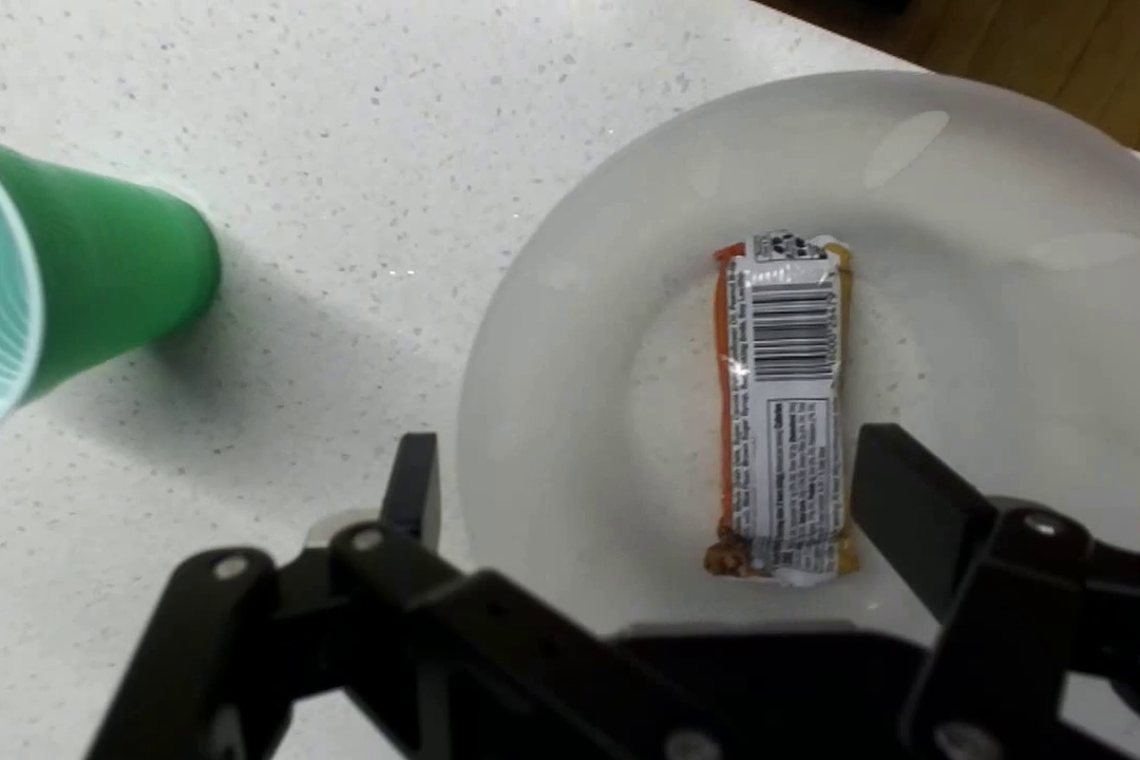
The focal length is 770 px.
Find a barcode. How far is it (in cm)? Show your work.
Pixel: (793, 307)
Opposite edges: (793, 284), (796, 379)
Size in the image = sqrt((796 - 793)**2 + (379 - 284)**2) = 95 px
Actual size ~ 3.2 cm
Depth = focal length * actual size / size in the image = 770 * 3.2 / 95 = 25.9 cm
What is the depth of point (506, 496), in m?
0.26
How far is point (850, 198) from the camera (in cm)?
25.3
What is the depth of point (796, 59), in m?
0.26
